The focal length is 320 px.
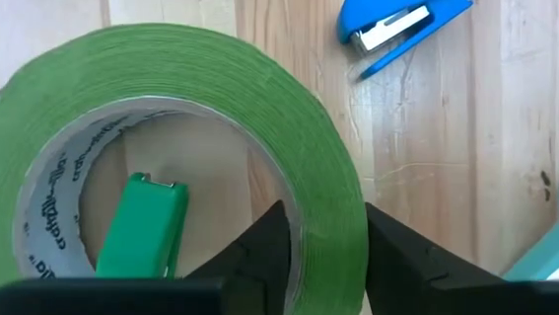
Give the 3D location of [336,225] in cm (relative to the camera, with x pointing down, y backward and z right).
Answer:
(1.8, -8.5, 1.5)

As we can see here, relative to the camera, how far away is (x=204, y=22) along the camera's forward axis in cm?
11.0

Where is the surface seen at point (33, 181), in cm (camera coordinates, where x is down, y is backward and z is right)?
(0.6, -8.9, -6.7)

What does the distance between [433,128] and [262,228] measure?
0.07 m

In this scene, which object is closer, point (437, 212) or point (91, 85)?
point (91, 85)

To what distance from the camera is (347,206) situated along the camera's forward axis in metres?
0.09

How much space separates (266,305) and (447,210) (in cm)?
7.6

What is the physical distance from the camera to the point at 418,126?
0.11 m

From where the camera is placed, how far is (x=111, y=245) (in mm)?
100

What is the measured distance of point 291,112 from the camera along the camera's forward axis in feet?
0.27

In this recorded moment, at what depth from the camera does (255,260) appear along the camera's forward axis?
6.6 cm

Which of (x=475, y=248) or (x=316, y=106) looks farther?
(x=475, y=248)

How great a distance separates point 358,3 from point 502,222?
0.09m

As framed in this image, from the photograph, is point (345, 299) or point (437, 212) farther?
point (437, 212)

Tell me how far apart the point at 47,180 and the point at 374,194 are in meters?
0.10

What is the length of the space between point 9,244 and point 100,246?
0.03 meters

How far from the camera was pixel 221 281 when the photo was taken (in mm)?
37

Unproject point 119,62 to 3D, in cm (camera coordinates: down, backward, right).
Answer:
(-2.5, -8.4, -4.1)

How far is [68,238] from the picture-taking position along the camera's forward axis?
0.11 metres

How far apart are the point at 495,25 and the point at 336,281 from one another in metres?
0.10

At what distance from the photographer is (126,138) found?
0.380ft
